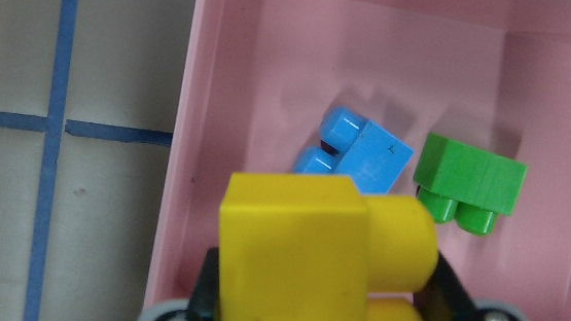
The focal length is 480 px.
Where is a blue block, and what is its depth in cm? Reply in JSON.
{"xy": [371, 156], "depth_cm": 30.8}
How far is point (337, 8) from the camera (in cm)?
33.3
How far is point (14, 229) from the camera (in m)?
0.32
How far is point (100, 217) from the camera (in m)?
0.32
